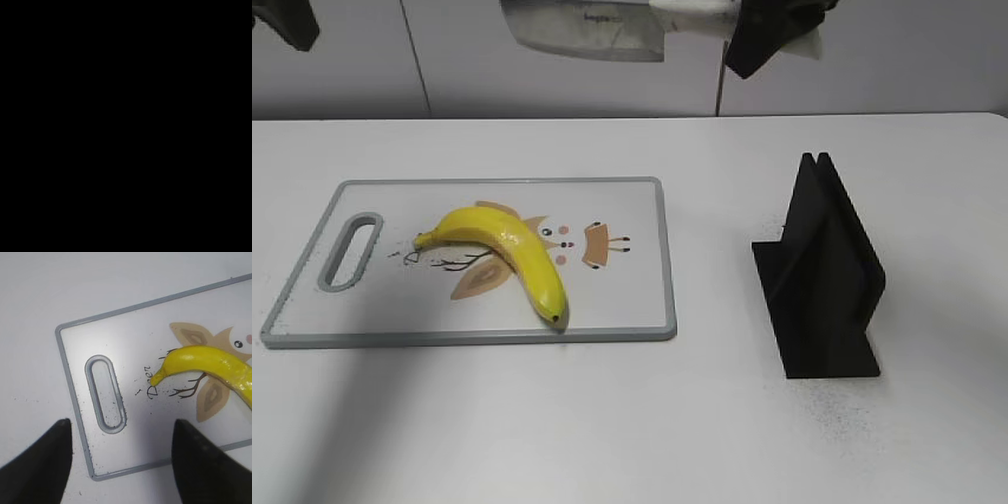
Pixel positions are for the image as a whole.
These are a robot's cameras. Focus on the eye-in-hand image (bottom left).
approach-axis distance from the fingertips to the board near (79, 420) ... 212 mm
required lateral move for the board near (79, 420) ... Left
